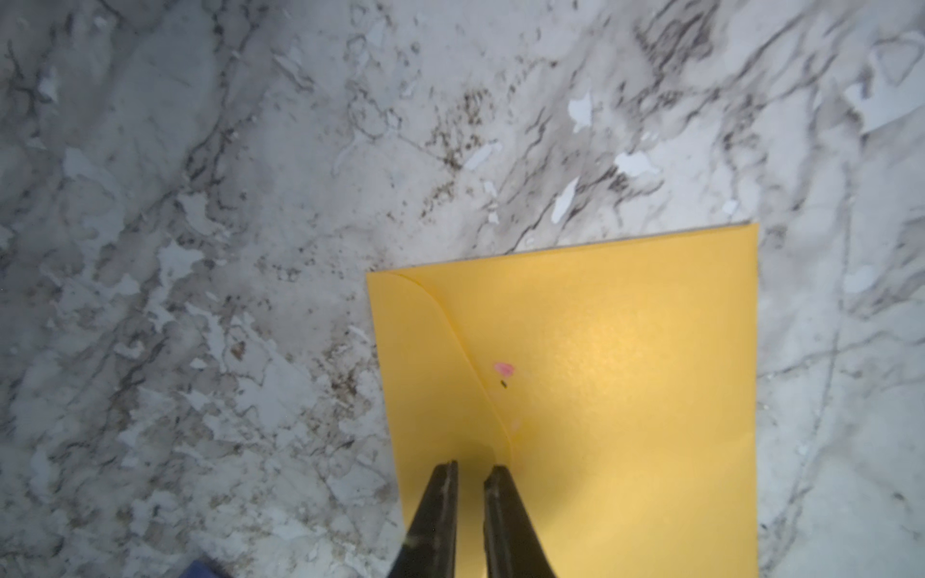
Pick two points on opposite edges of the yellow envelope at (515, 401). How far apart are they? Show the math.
Physical size ≈ 10.7 cm
Edge pixels: (385, 401), (754, 401)
Apparent size = 754 − 385 = 369 px
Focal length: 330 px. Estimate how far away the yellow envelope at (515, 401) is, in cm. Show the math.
Depth = focal length × physical size ÷ apparent size = 330 × 10.7 ÷ 369 = 9.6 cm
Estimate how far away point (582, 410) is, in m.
0.09
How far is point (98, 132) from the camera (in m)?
0.09
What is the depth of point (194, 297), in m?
0.10
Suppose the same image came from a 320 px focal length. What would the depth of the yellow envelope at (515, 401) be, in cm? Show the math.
Depth = focal length × physical size ÷ apparent size = 320 × 10.7 ÷ 369 = 9.3 cm
